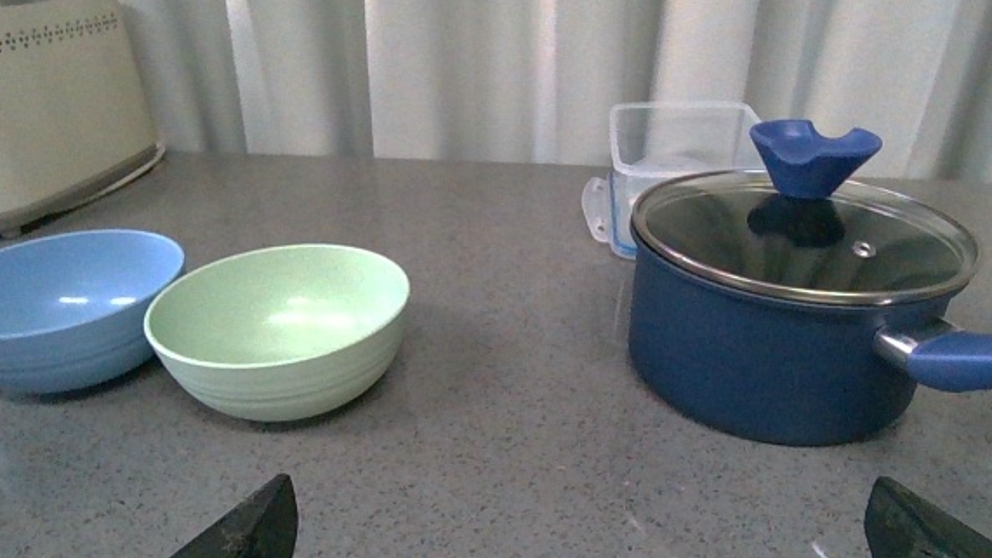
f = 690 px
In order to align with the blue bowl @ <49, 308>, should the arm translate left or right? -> Left.
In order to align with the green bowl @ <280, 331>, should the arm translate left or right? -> Left.
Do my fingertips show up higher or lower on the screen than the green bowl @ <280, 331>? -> Lower.
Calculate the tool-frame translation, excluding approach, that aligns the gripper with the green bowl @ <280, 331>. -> 150 millimetres to the left / 138 millimetres down.
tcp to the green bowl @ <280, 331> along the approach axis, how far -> 292 millimetres.
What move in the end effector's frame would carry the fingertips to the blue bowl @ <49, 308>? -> 300 millimetres to the left / 130 millimetres down / 306 millimetres forward.
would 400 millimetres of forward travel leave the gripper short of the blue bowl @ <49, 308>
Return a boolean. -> False
